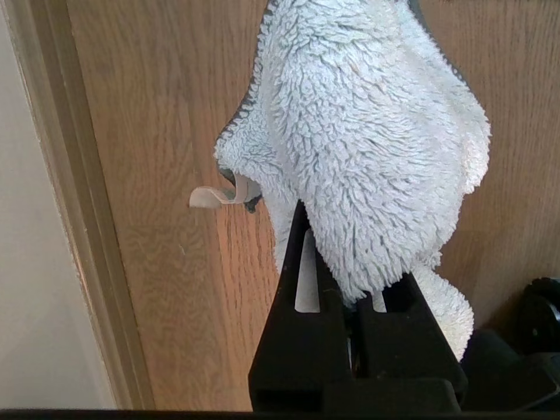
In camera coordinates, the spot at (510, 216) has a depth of 18.9 in.
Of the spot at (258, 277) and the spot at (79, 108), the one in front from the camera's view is the spot at (79, 108).
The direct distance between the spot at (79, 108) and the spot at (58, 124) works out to 1.5 in.
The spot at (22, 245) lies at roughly 14.9 in from the camera.
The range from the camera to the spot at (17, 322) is 14.8 in.
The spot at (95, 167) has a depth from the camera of 18.4 in.
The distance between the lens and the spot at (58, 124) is 16.0 in.
